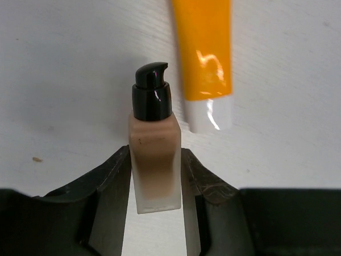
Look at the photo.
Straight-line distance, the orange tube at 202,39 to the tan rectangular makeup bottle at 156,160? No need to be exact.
9 cm
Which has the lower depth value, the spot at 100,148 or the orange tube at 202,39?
the orange tube at 202,39
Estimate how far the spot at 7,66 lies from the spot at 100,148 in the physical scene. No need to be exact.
8 cm
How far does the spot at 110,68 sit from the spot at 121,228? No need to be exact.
11 cm
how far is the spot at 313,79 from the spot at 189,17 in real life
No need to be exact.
13 cm
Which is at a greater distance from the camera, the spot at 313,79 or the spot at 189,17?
the spot at 313,79
